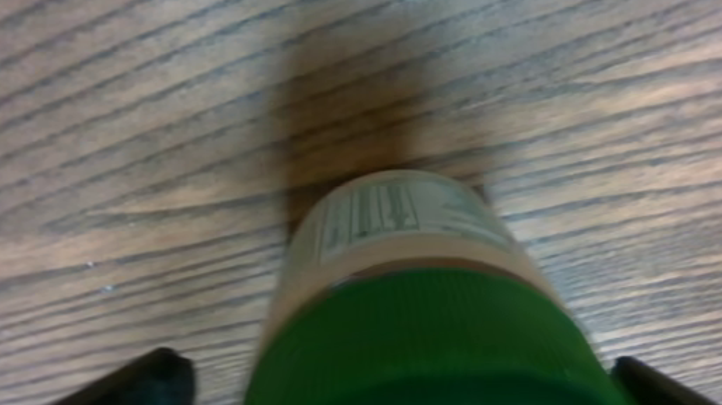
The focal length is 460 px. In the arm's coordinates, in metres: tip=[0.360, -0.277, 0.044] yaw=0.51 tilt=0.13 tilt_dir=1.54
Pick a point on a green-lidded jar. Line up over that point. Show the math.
Green-lidded jar: pixel (429, 367)
Going straight down, the gripper lands at: (381, 269)
Offset right in the picture ≈ 0.003 m
Offset up in the picture ≈ 0.028 m (measured in the arm's xy plane; from this camera angle, the point appears below the landing spot)
Picture right, in the arm's axes = (cos(yaw), sin(yaw)) = (cos(0.51), sin(0.51)) = (0.873, 0.488)
Picture up, in the arm's axes = (-sin(yaw), cos(yaw)) = (-0.488, 0.873)
Move = offset right × picture right + offset up × picture up = 0.003 × (0.873, 0.488) + 0.028 × (-0.488, 0.873) = (-0.011, 0.026) m
New position = tip + move = (0.360, -0.277) + (-0.011, 0.026) = (0.349, -0.251) m
Length of the move = √((-0.011)² + 0.026²) = 0.028 m
Lined up to begin with (within 0.02 m)? 0.028 ≥ 0.02, so no
